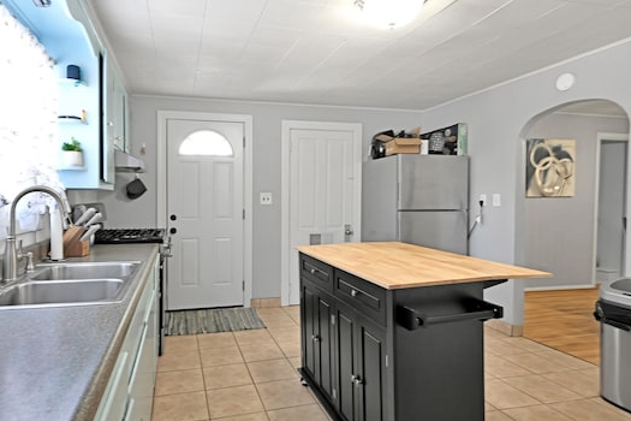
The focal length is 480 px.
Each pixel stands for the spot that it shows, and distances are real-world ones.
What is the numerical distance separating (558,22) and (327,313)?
2.23 metres

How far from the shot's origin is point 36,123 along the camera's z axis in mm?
2612

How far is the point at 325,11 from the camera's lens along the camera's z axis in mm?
2786

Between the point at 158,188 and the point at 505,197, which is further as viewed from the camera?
the point at 158,188

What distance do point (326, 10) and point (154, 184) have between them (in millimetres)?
3102

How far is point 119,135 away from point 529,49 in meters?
3.27

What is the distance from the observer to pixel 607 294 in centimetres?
284

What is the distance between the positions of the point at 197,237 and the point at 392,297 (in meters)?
3.74

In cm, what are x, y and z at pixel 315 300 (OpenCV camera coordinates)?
(0, 55, 293)

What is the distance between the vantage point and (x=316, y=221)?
559 centimetres

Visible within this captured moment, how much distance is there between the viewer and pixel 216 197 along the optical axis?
536 cm

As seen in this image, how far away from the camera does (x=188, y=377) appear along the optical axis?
3.35 metres

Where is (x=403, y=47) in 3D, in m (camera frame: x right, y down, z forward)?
(0.62, -1.15, 3.42)

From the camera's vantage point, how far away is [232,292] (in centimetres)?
542

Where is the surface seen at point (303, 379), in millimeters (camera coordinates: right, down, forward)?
(-79, 1128, 3169)

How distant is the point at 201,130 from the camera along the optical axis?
5.31 metres

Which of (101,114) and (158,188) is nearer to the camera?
(101,114)

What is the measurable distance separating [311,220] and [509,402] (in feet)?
10.4

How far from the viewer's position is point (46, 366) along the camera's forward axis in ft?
3.14

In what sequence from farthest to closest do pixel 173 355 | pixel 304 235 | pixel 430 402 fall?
1. pixel 304 235
2. pixel 173 355
3. pixel 430 402

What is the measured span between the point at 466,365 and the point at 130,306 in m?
1.39

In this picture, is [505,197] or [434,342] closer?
[434,342]

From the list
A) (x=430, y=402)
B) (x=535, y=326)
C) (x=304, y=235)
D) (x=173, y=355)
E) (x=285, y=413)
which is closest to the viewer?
(x=430, y=402)
